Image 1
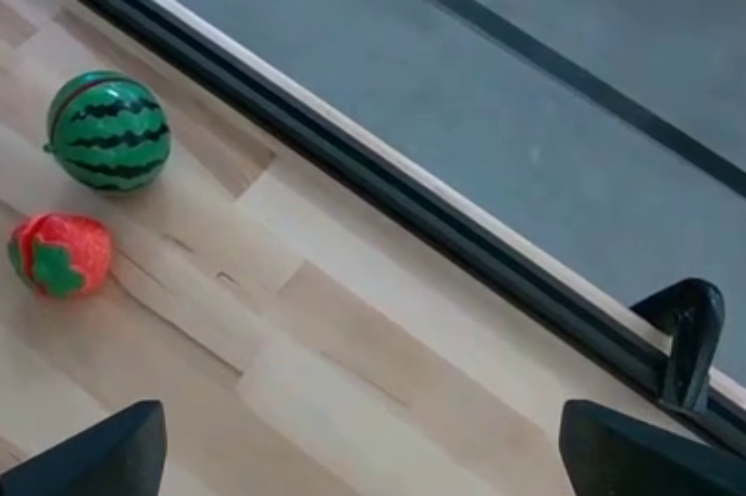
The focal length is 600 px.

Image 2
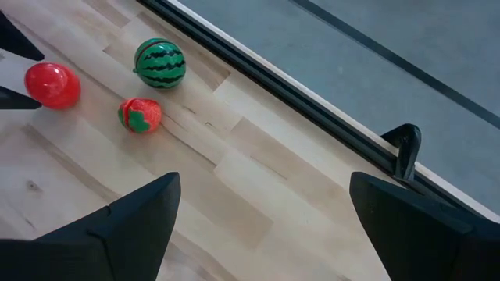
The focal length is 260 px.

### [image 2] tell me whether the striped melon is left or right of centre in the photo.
Left.

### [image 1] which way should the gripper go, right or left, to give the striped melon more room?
Right.

